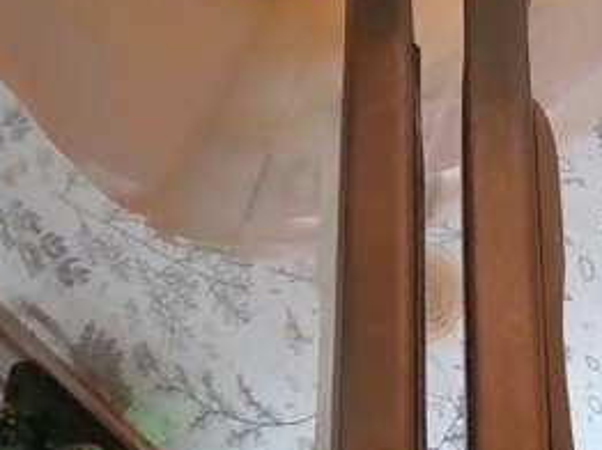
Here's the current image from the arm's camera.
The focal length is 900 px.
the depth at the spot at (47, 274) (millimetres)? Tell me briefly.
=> The spot at (47, 274) is at a depth of 545 mm.
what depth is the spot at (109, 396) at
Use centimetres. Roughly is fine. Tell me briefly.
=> Relative to the camera, the spot at (109, 396) sits at a depth of 51 cm.
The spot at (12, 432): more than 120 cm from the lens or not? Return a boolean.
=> false
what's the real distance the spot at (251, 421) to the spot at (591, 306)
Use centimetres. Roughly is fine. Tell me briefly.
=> A string stretched from the spot at (251, 421) to the spot at (591, 306) would measure 19 cm.
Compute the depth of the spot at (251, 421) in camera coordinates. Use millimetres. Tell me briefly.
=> The spot at (251, 421) is at a depth of 435 mm.
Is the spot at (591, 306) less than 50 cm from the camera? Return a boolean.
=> true
